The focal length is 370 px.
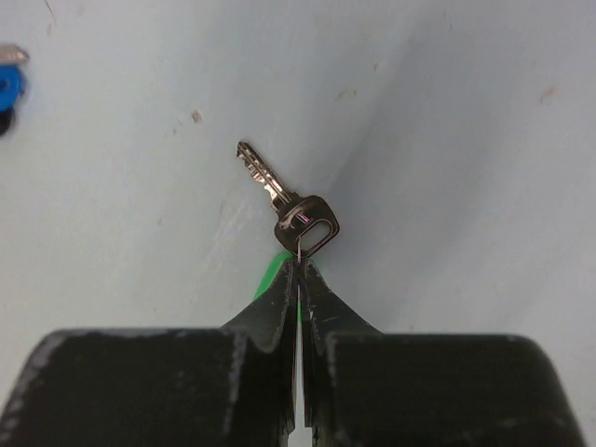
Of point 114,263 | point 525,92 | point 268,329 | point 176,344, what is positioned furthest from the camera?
point 114,263

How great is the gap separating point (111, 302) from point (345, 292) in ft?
0.348

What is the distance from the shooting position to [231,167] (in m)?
0.148

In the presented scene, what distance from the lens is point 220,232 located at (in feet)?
0.506

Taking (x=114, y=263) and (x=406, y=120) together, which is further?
(x=114, y=263)

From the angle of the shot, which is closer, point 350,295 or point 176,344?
point 176,344

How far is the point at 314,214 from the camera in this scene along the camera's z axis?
14.8 centimetres

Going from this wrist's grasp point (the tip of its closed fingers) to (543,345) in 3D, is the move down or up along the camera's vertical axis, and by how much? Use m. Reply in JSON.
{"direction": "down", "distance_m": 0.034}

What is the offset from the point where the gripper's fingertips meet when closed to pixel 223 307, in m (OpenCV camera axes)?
(-0.033, 0.019, 0.012)

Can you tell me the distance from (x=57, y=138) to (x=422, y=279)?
6.44 inches

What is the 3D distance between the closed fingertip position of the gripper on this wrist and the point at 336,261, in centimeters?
1.6

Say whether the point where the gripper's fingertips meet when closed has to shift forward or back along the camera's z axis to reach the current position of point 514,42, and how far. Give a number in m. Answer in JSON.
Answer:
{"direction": "back", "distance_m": 0.018}

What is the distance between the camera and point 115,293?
164 millimetres

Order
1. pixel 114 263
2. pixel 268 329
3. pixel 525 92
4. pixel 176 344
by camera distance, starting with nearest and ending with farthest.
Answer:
pixel 176 344, pixel 268 329, pixel 525 92, pixel 114 263

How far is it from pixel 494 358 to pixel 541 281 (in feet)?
0.467

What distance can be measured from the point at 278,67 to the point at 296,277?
0.080 meters

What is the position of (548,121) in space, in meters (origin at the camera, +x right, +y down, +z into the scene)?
(0.093, -0.039, 0.136)

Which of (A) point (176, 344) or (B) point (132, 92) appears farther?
(B) point (132, 92)

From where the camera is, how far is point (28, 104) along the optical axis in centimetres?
14.8

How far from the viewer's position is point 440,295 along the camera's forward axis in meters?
0.153

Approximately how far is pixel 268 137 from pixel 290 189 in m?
0.022

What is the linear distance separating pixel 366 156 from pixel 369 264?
44 millimetres

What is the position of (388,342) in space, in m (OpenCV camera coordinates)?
(0.008, 0.011, 0.034)

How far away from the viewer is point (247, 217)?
152 millimetres

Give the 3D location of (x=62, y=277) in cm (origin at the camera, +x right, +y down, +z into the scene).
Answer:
(-10.9, 2.4, 16.4)

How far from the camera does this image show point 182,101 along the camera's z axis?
0.144 metres

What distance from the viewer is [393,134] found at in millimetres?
141
